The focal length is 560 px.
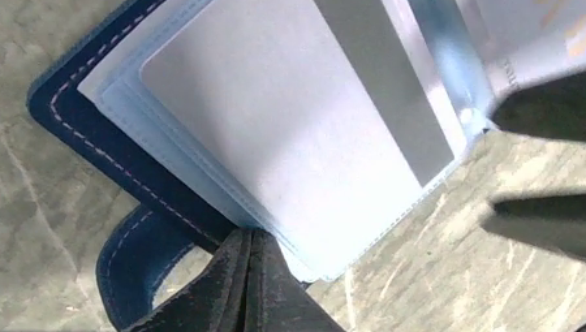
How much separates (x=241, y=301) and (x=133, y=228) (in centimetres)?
5.0

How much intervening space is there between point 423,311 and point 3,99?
0.179m

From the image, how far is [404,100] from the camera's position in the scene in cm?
14.1

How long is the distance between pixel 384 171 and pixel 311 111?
0.104 feet

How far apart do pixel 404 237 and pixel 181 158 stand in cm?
9.7

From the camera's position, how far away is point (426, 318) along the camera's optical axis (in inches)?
9.10

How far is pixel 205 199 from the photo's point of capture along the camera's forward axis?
131 millimetres

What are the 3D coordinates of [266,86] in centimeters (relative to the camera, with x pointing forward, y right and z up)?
(12.1, -0.6, 1.7)

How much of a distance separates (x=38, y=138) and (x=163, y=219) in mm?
35

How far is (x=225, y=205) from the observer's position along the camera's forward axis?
13.3 centimetres

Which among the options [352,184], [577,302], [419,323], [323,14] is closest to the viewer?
[323,14]

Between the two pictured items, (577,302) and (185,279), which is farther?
(577,302)

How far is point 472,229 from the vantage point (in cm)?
21.0

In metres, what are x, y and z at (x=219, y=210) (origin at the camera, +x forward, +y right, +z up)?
(0.134, -0.018, -0.011)

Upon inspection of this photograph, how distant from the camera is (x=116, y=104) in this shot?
110 mm

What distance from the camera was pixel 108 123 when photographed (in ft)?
0.370

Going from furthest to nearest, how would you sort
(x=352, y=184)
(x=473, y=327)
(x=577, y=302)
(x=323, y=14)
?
(x=577, y=302), (x=473, y=327), (x=352, y=184), (x=323, y=14)

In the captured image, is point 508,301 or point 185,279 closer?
point 185,279

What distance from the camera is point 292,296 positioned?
0.096 meters

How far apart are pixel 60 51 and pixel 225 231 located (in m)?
0.057

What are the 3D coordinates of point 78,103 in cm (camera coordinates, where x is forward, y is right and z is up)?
(10.8, -4.2, 1.2)

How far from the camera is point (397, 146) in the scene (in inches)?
5.80
